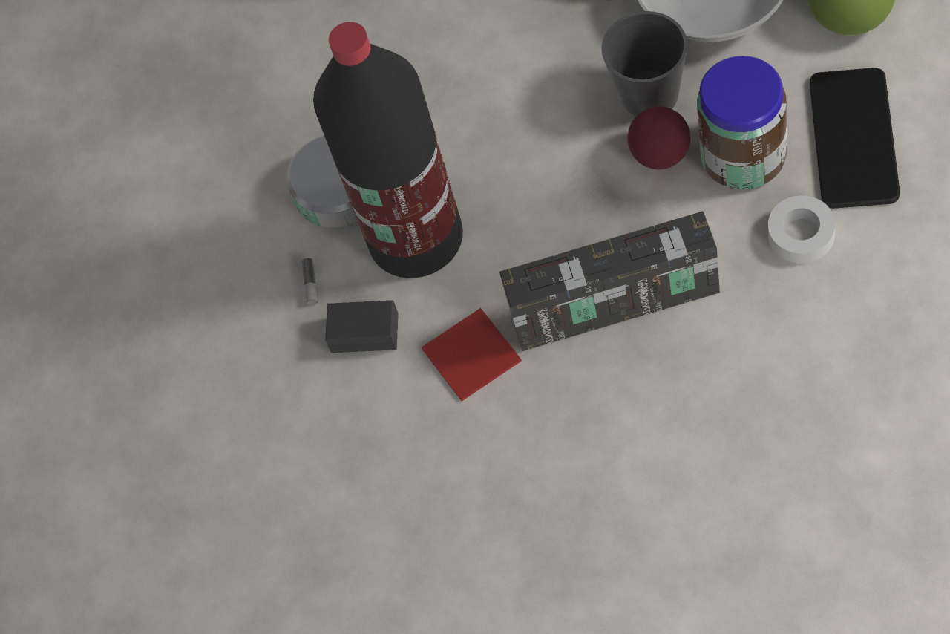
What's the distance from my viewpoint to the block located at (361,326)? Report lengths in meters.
1.73 m
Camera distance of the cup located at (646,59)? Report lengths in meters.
1.82 m
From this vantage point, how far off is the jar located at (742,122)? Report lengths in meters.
1.67 m
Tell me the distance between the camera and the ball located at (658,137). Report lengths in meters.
1.74 m
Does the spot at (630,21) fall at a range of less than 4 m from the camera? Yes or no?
yes
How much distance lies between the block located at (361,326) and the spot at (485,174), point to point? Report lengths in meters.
0.20 m
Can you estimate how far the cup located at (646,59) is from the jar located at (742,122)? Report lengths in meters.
0.18 m
